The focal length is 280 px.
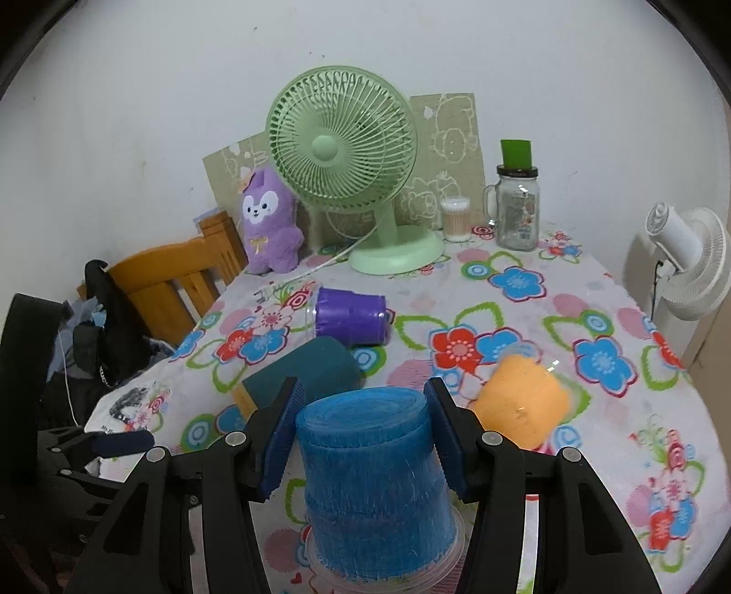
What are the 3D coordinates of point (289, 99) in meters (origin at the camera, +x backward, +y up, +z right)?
(-0.277, 0.273, -0.095)

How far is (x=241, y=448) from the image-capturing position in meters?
0.069

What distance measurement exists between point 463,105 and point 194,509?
0.701 m

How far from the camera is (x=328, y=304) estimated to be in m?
0.282

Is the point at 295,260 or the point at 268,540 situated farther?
the point at 295,260

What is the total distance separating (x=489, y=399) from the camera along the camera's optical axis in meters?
0.166

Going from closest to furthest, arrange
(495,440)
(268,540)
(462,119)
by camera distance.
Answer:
(495,440), (268,540), (462,119)

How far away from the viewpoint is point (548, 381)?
147 mm

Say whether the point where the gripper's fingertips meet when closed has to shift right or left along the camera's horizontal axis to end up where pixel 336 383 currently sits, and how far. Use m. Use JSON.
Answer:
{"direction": "left", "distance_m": 0.024}

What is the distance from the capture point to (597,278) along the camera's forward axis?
1.014ft

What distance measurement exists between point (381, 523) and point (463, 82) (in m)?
0.609

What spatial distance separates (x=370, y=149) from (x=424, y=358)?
0.244 m

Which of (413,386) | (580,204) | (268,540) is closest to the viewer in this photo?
(268,540)

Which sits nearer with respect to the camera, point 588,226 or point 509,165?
point 509,165

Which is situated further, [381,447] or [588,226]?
[588,226]

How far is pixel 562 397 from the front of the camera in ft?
0.467

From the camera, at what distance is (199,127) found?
0.457 meters

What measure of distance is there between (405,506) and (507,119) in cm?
60.5

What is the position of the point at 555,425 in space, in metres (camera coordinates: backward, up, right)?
(-0.146, -0.076, 0.129)

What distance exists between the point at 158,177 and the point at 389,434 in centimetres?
80.4

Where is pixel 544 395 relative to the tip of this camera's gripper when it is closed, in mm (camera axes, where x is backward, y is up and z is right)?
(-16, -15, 112)

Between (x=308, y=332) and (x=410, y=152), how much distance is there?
263mm

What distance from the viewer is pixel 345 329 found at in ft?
0.922

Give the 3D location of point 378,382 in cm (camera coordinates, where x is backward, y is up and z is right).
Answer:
(-26.7, -6.8, 1.4)

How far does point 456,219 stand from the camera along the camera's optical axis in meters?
0.462

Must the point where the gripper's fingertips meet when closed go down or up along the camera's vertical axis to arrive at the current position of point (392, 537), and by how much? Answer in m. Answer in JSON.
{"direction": "down", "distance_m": 0.040}

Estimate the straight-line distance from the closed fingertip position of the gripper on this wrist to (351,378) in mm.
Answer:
114
